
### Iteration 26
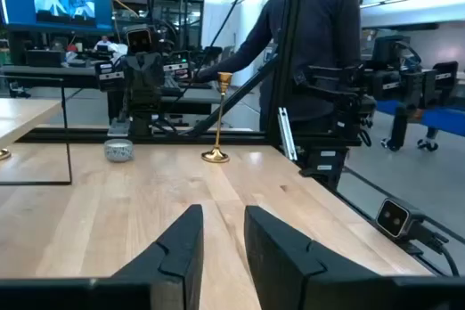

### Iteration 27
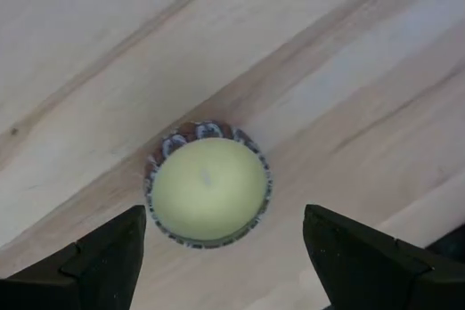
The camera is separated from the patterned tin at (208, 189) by 0.140m.
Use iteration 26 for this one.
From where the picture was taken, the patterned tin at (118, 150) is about 0.614m away.
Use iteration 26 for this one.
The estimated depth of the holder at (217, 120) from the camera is 0.723m.
